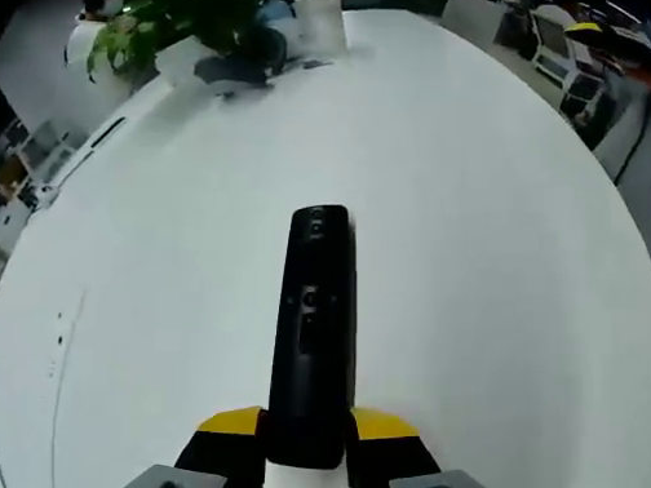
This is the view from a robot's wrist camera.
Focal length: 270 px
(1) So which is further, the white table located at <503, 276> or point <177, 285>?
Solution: Point <177, 285>.
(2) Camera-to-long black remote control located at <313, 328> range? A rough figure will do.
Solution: 14 cm.
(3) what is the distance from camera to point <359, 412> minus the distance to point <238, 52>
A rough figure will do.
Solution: -28 cm.
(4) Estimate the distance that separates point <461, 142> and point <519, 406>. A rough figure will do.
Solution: 23 cm.
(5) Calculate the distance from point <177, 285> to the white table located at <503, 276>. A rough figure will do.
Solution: 23 cm.
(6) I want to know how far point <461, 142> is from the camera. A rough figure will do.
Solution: 23 cm.
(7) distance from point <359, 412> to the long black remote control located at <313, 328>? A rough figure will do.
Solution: 5 cm.
